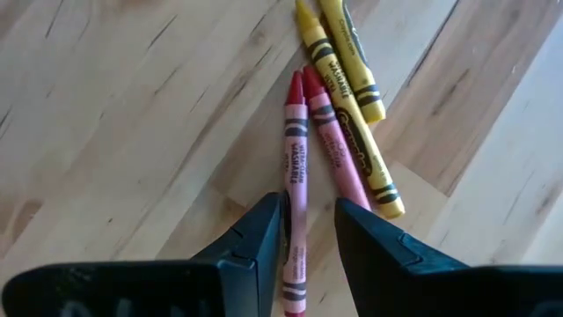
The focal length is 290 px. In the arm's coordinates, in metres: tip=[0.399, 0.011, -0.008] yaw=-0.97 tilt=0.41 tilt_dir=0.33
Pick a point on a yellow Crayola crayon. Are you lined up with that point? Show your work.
Yellow Crayola crayon: at (354, 127)
Going straight down, the gripper lands at: (313, 207)
Offset right in the picture ≈ 0.015 m
Offset up in the picture ≈ 0.030 m
Picture right, in the arm's axes = (cos(yaw), sin(yaw)) = (cos(-0.97), sin(-0.97)) = (0.565, -0.825)
Picture up, in the arm's axes = (-sin(yaw), cos(yaw)) = (0.825, 0.565)
Move = offset right · picture right + offset up · picture up = 0.015 · (0.565, -0.825) + 0.030 · (0.825, 0.565) = (0.033, 0.005) m
Target = tip + move = (0.399, 0.011) + (0.033, 0.005) = (0.432, 0.016) m
Distance to move = √(0.033² + 0.005²) = 0.033 m
Lined up (within 0.02 m)? 0.033 ≥ 0.02, so no
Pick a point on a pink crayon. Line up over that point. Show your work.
Pink crayon: at (347, 176)
Going straight down, the gripper lands at: (313, 207)
Offset right in the picture ≈ 0.012 m
Offset up in the picture ≈ 0.012 m
Picture right, in the arm's axes = (cos(yaw), sin(yaw)) = (cos(-0.97), sin(-0.97)) = (0.565, -0.825)
Picture up, in the arm's axes = (-sin(yaw), cos(yaw)) = (0.825, 0.565)
Move = offset right · picture right + offset up · picture up = 0.012 · (0.565, -0.825) + 0.012 · (0.825, 0.565) = (0.017, -0.003) m
Target = tip + move = (0.399, 0.011) + (0.017, -0.003) = (0.416, 0.008) m
Distance to move = √(0.017² + (-0.003)²) = 0.017 m
Already lined up (within 0.02 m)? 0.017 < 0.02, so yes
